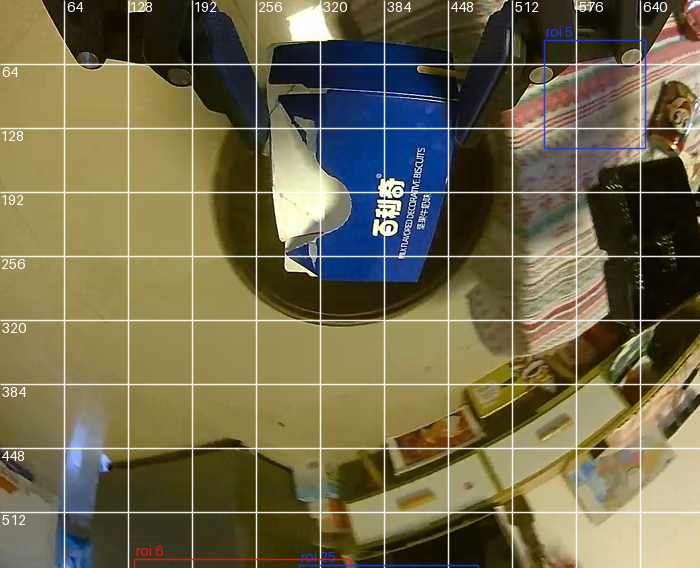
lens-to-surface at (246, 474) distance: 0.900 m
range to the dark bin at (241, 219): 0.277 m
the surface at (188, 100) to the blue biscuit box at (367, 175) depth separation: 0.286 m
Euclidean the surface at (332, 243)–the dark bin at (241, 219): 0.166 m
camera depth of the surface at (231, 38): 0.064 m
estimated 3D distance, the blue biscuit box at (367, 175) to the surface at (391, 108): 0.027 m
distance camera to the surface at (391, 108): 0.097 m
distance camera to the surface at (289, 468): 1.133 m
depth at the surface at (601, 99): 0.216 m
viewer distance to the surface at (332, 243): 0.140 m
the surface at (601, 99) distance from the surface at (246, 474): 1.172 m
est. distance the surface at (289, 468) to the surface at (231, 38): 1.330 m
